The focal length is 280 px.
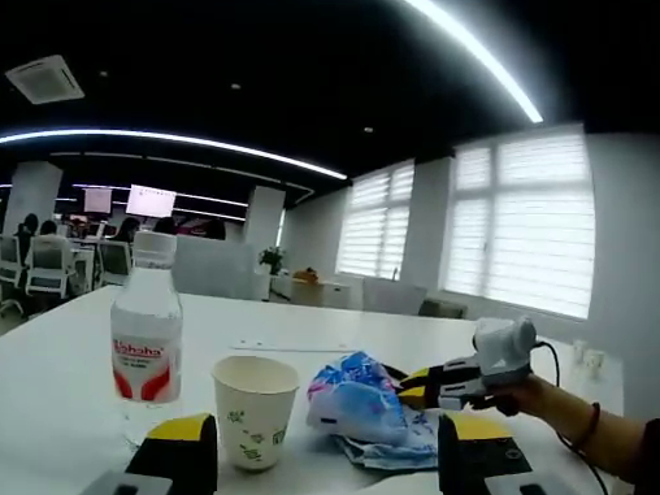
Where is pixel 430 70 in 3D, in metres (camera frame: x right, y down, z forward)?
(1.056, -1.978, 2.416)

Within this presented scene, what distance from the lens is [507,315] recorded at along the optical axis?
2130 mm

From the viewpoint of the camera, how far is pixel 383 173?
451.8 cm

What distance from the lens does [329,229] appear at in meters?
5.648

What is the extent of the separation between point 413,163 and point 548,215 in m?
2.249

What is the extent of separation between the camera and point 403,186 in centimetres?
399.7

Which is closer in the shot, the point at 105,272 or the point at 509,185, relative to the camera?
the point at 105,272

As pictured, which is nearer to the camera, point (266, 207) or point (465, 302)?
point (465, 302)

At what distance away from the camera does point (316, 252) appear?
583.7 cm

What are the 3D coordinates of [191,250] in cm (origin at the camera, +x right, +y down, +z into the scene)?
(-76.1, -0.7, 138.9)

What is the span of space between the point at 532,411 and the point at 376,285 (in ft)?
6.475

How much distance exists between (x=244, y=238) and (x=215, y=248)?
4559 millimetres

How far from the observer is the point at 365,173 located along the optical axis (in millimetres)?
5030

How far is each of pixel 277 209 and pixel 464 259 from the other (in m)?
4.428

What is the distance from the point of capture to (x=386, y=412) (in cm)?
22.0

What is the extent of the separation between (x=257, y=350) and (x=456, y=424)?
0.468m

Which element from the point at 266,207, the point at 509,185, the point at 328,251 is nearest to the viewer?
the point at 509,185

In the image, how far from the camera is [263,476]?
0.520 feet

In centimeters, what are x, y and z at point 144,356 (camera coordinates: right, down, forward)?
(-11.8, 6.3, 13.5)

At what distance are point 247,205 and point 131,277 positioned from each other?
20.170 ft

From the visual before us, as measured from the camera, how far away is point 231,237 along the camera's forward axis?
19.101ft

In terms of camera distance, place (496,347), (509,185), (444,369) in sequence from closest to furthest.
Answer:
1. (496,347)
2. (444,369)
3. (509,185)

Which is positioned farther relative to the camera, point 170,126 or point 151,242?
point 170,126
